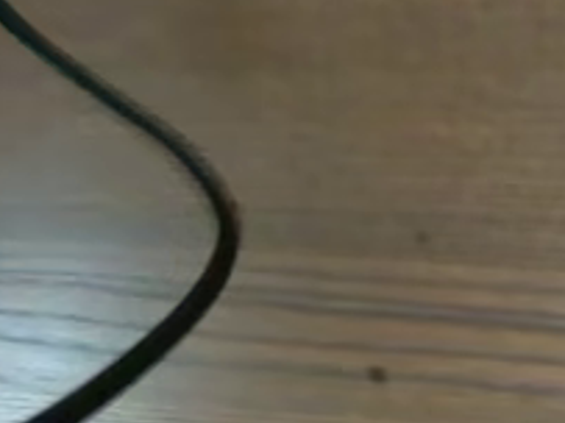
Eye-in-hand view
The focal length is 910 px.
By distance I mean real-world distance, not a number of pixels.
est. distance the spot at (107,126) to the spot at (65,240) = 4.0 centimetres
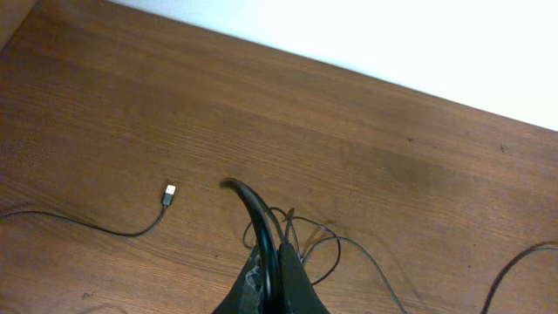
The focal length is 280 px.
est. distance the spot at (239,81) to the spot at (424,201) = 39.1 centimetres
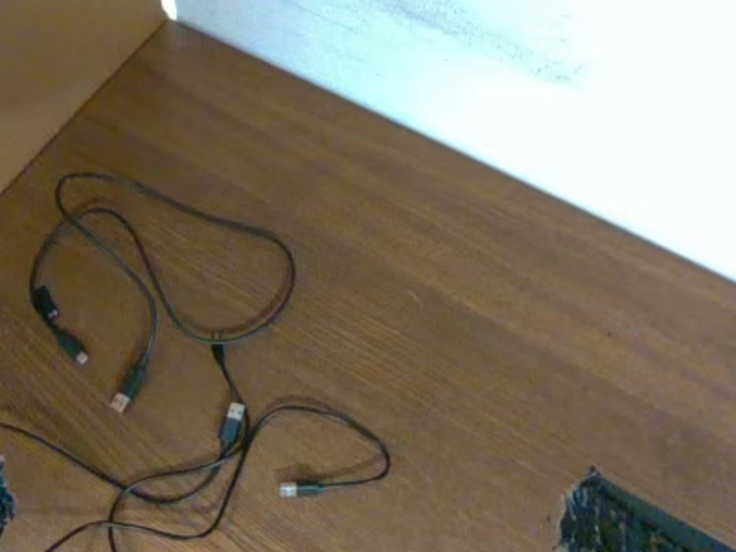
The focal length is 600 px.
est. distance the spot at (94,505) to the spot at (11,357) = 14.3 centimetres
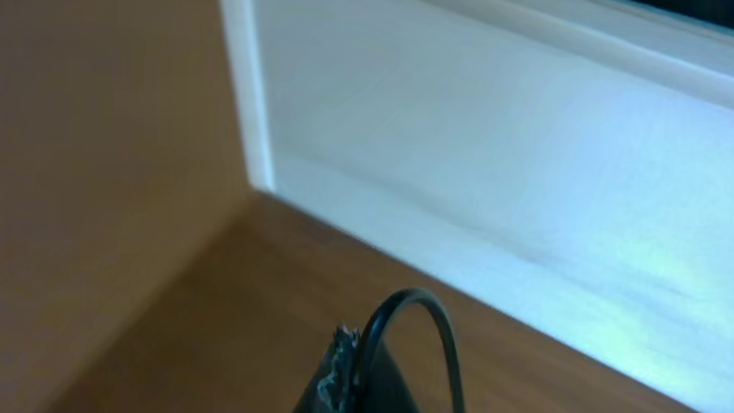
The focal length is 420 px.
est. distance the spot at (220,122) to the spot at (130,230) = 16.5 centimetres
